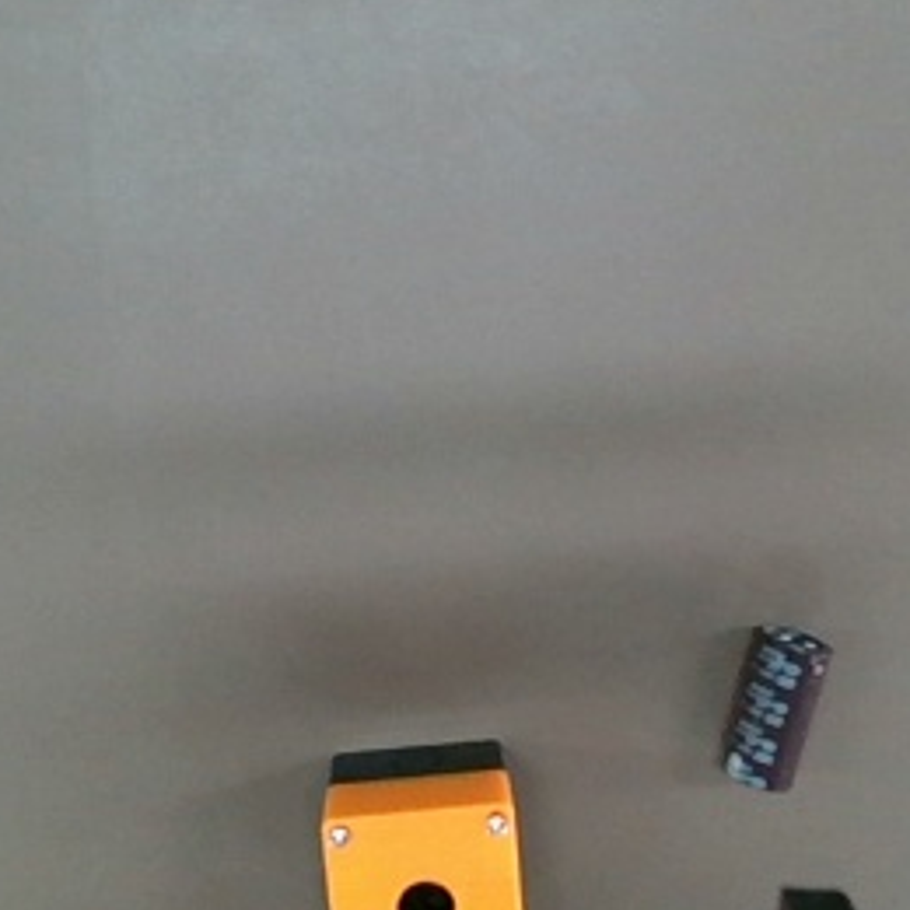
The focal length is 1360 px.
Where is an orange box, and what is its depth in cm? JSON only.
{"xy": [421, 824], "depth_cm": 50.4}
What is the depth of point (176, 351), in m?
0.530
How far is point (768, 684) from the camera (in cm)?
54.7
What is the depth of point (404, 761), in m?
0.555
